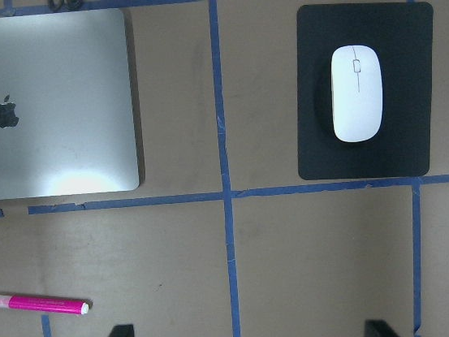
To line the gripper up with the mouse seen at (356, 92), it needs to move 0.146 metres right.
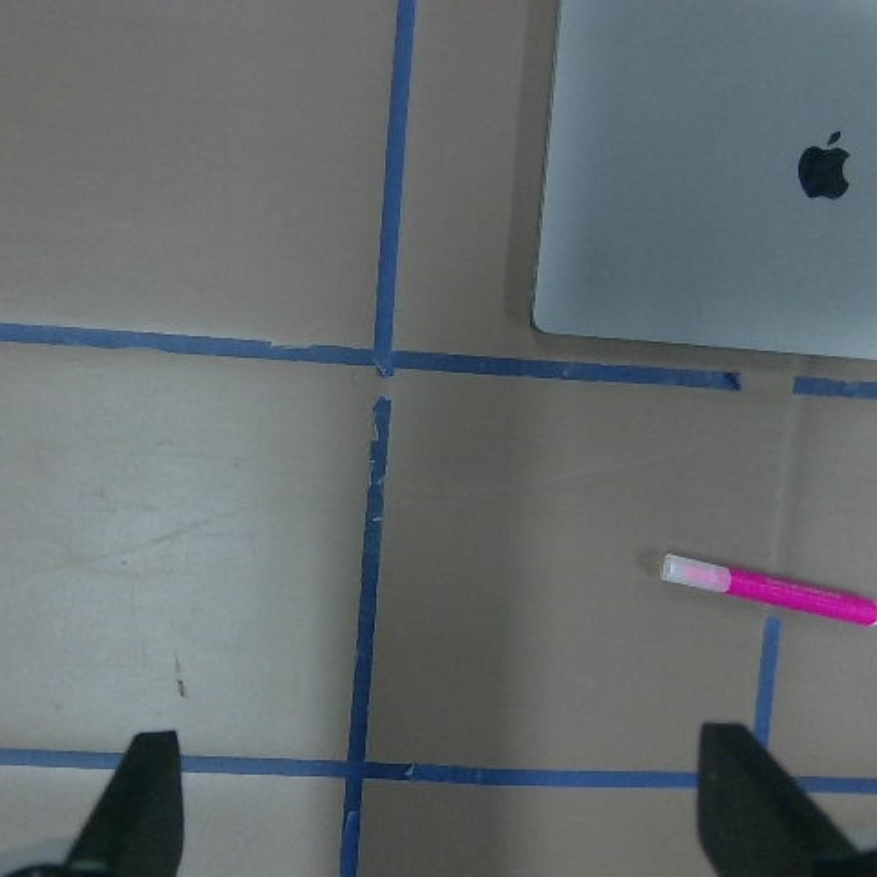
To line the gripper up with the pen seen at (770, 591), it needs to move 0.217 metres right.
